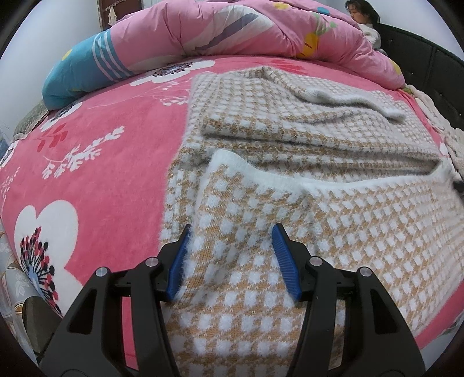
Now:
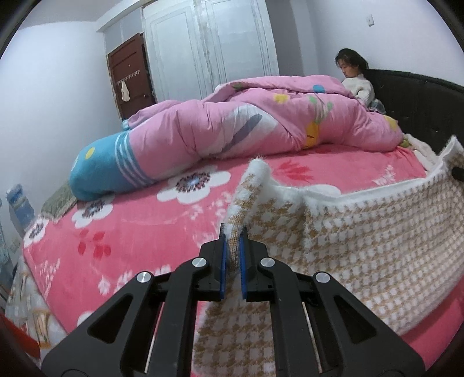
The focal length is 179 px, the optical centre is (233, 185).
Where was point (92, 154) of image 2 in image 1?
[69, 54]
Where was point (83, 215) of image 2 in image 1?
[51, 120]
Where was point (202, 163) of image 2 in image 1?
[186, 59]
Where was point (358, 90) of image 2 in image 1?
[364, 35]
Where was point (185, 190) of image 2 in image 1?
[162, 74]
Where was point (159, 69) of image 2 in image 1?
out of view
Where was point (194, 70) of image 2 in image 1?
out of view
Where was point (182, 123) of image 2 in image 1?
[170, 12]
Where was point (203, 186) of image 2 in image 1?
[183, 70]
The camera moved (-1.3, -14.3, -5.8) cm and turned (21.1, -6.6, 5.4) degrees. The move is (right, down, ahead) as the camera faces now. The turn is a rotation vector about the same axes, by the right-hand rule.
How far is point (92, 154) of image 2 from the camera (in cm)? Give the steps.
In image 1: (69, 54)
Lens distortion: too large to triangulate
Estimated depth ≈ 54.7 cm
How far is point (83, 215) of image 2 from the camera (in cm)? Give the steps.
In image 1: (51, 120)
Lens distortion: too large to triangulate
Estimated depth ≈ 53.7 cm
